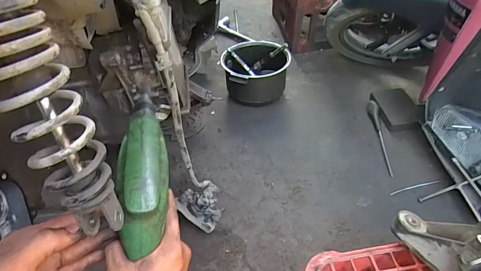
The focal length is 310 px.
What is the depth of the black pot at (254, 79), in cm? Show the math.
Edges: (219, 61), (291, 61)
True size across the line of sight: about 25.9 cm
Size in the image = 291 - 219 = 72 px
Depth = focal length * true size / size in the image = 310 * 25.9 / 72 = 111.5 cm
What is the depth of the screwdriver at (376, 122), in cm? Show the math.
Edges: (368, 101), (393, 176)
True size across the line of sight: about 25.5 cm
Size in the image = sqrt((393 - 368)^2 + (176 - 101)^2) = 79 px
Depth = focal length * true size / size in the image = 310 * 25.5 / 79 = 100.1 cm
